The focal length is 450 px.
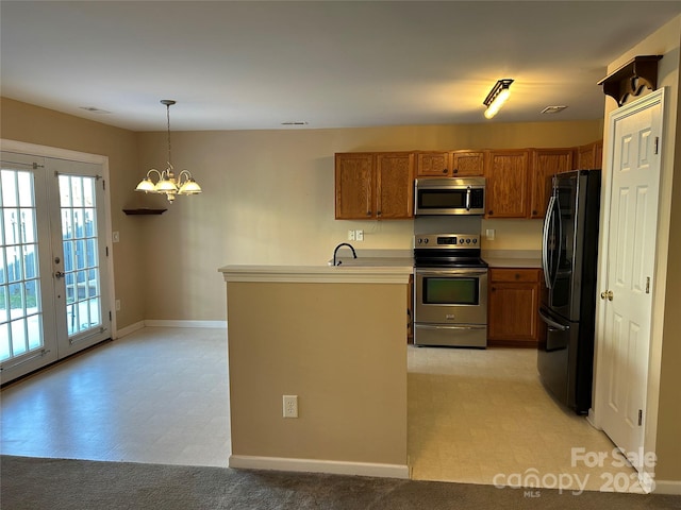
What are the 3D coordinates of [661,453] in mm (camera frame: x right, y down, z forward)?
(1678, 1038, 2365)

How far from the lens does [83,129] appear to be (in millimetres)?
4715

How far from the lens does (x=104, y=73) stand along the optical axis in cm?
315

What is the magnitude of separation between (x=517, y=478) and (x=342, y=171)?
141 inches

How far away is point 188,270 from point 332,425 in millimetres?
3817

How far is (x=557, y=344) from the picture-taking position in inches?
134

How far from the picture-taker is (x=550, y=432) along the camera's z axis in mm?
3012

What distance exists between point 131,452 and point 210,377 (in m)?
1.25

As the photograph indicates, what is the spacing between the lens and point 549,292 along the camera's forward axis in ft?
11.7

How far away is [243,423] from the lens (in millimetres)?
2617

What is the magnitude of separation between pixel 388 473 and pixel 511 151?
3.71 meters

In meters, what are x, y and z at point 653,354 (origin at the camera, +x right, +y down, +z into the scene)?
(1.64, 0.52, 2.36)

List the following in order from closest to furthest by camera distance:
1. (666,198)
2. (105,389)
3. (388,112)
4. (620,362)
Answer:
(666,198) → (620,362) → (105,389) → (388,112)

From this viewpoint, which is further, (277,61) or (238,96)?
(238,96)

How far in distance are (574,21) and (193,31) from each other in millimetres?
1978

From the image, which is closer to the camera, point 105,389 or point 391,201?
point 105,389

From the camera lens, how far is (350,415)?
8.30 ft

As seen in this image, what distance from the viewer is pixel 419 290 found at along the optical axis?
4.84 meters

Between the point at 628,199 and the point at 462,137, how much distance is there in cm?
279

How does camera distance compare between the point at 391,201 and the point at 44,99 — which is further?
the point at 391,201

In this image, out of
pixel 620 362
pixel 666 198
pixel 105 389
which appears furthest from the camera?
pixel 105 389

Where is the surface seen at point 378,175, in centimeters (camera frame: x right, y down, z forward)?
(43, -90, 511)

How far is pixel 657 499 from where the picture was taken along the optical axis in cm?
232
